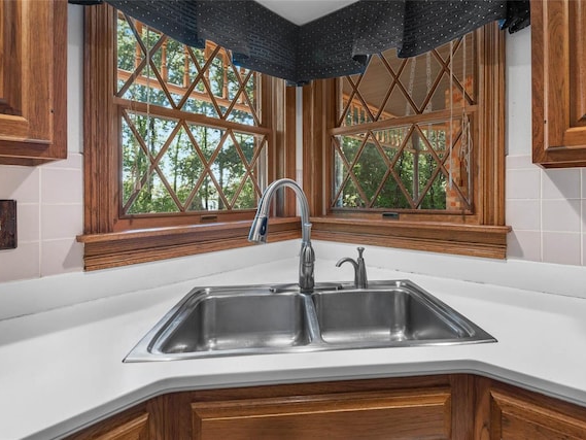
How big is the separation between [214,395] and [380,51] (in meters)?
1.45

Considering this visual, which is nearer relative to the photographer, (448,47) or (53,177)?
(53,177)

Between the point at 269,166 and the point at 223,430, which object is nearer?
the point at 223,430

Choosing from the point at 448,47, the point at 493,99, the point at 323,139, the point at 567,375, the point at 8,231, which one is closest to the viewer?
the point at 567,375

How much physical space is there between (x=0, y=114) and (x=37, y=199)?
15.4 inches

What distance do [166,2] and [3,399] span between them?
1.28 m

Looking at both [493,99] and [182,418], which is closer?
[182,418]

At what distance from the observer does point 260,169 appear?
1.80m

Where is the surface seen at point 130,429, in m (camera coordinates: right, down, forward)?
(-0.30, 0.39, 0.58)

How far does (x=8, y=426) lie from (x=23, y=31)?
0.73 meters

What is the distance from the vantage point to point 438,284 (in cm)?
121

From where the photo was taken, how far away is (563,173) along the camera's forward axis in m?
1.02

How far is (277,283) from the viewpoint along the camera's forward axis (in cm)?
124

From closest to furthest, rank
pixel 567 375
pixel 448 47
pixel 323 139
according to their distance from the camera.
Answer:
1. pixel 567 375
2. pixel 448 47
3. pixel 323 139

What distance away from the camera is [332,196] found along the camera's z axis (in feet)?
5.93

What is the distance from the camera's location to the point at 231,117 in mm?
1613

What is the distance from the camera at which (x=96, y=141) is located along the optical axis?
1.07 metres

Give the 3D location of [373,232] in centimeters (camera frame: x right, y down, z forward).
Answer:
(40, 6, 151)

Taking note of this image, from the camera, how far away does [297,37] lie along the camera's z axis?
171 cm

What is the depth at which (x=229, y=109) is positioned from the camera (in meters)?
1.59

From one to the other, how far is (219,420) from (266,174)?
1.34 meters

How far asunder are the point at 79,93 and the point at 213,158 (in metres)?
0.59

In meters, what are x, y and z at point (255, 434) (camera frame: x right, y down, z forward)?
(-0.08, 0.45, 0.65)
